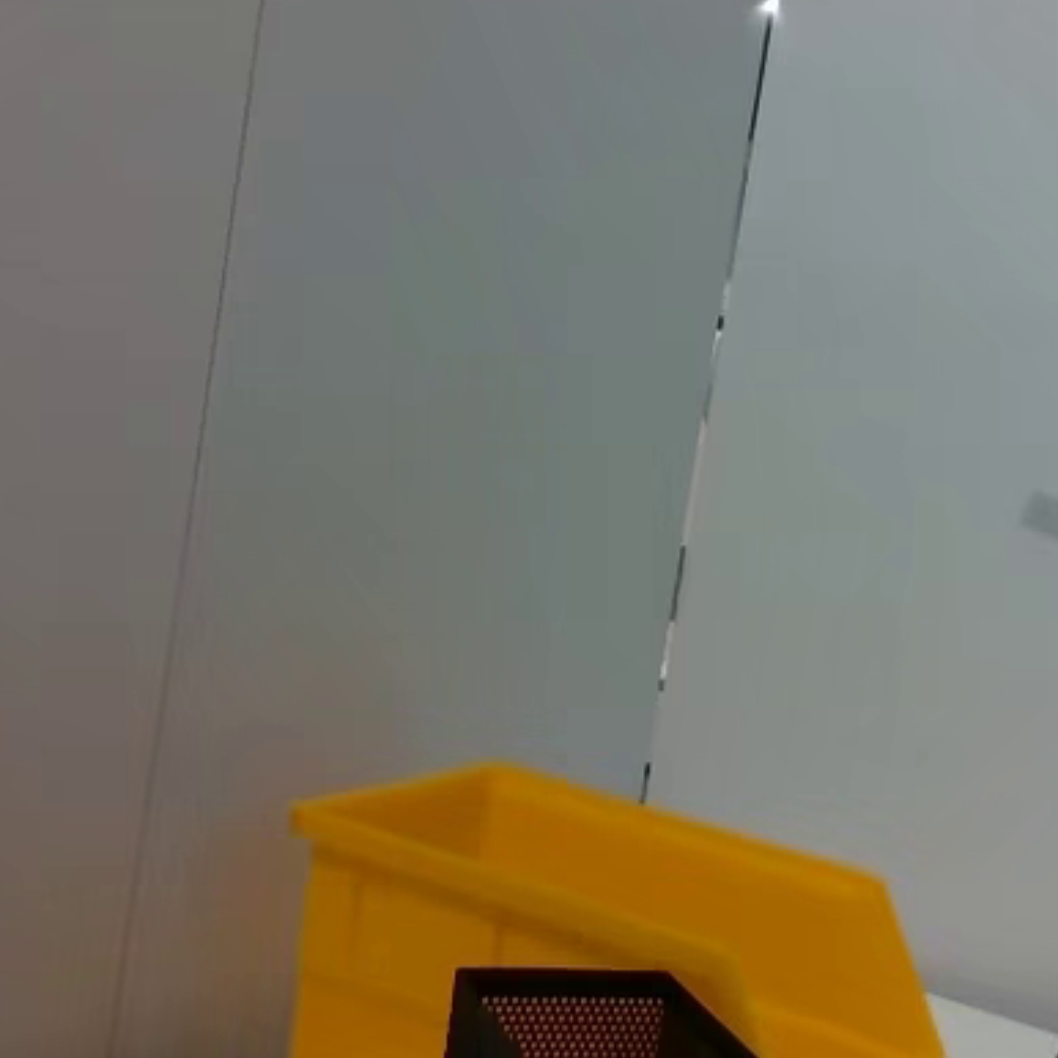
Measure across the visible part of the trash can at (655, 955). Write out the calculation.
True size ≈ 22.6 cm
Opposite edges: (300, 955), (908, 955)
Apparent size = 908 − 300 = 608 px
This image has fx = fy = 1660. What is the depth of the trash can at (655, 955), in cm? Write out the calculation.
Distance = focal length × true size ÷ apparent size = 1660 × 22.6 ÷ 608 = 61.7 cm
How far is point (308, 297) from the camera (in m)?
0.644
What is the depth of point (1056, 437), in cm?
87.9
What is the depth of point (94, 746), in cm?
58.8
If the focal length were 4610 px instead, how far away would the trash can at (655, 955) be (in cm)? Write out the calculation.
Distance = focal length × true size ÷ apparent size = 4610 × 22.6 ÷ 608 = 171.4 cm
